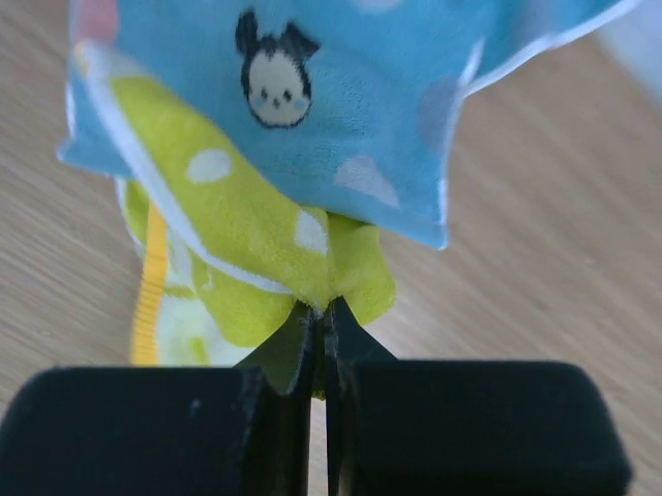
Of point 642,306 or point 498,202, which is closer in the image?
point 498,202

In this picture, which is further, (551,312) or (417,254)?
(551,312)

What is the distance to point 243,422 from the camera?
31 millimetres

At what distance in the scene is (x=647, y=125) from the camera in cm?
26.5

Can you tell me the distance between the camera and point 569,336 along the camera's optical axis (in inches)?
11.78

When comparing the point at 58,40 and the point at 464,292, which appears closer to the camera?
the point at 58,40

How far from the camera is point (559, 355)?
30.3 cm

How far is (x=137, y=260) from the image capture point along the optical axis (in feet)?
0.836

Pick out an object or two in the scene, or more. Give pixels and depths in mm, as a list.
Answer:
- light blue towel [340, 93]: 228 mm
- yellow towel [238, 237]: 147 mm

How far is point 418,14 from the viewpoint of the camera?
0.227m

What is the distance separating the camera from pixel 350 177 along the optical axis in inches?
9.30

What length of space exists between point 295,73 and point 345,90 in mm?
30

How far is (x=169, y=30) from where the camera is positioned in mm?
216

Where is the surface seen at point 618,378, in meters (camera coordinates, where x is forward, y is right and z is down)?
(0.313, 0.223, 0.100)

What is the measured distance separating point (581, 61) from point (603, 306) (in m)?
0.171

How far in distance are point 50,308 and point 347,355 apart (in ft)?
0.831

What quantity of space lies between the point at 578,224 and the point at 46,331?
36.4cm

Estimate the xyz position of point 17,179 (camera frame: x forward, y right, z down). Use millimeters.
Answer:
(237, -186, -42)
